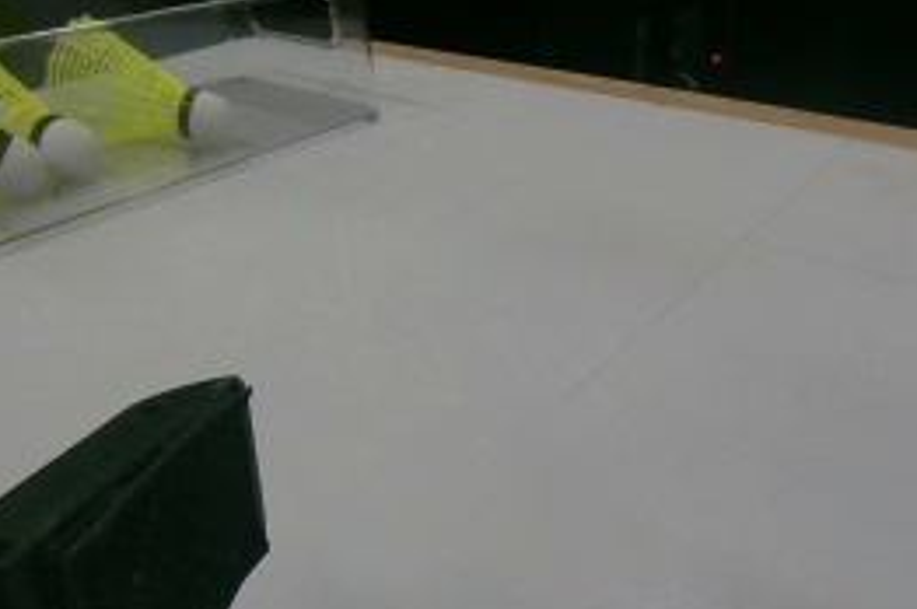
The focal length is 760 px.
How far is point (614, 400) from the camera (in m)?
0.231
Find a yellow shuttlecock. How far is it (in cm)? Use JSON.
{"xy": [110, 89], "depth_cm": 32.3}
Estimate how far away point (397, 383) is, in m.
0.239
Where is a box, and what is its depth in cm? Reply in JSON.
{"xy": [243, 29], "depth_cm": 36.5}
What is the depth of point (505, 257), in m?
0.307
